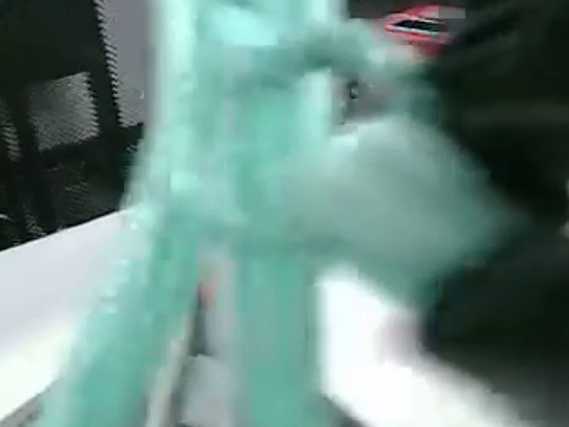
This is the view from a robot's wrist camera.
Operator: Estimate depth: the spot at (x=32, y=41).
Robot: 18.1 in
Operator: how much deeper in the frame is the spot at (x=67, y=89) than the spot at (x=51, y=359)
Robot: 4.8 in
Operator: From where the camera stands, is the spot at (x=437, y=412) or the spot at (x=20, y=342) closer?
Robot: The spot at (x=437, y=412)
Operator: Tell me the distance between the camera and the spot at (x=456, y=406).
Robot: 13.4 in
